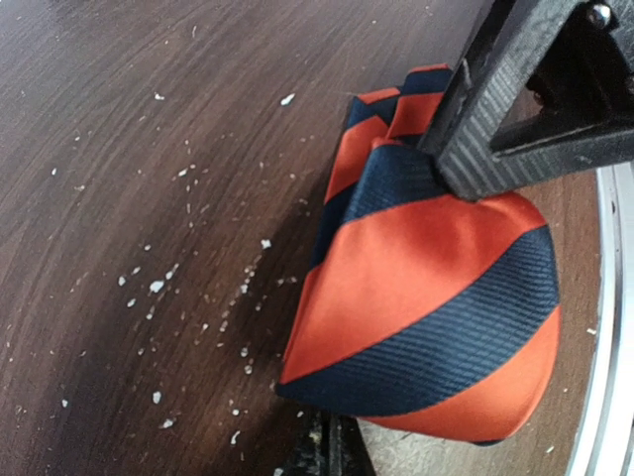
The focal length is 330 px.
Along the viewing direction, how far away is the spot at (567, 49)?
That's 7.3 centimeters.
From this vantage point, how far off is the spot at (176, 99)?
Estimated at 14.7 centimeters.
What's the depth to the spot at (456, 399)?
Somewhere near 6.2 centimeters.
